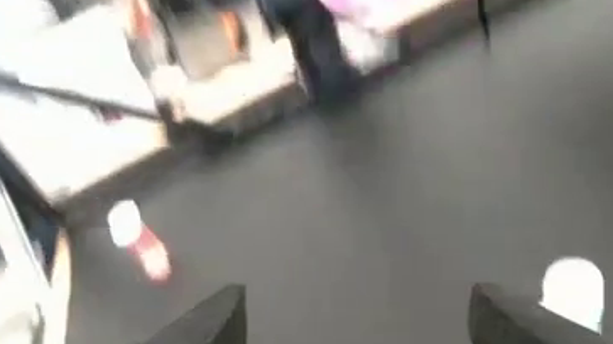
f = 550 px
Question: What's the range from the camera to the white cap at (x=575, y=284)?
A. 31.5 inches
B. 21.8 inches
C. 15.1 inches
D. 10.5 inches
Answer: D

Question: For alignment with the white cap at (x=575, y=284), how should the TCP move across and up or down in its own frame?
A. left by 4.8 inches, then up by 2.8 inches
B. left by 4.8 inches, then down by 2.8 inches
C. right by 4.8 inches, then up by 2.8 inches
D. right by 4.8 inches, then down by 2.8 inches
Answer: D

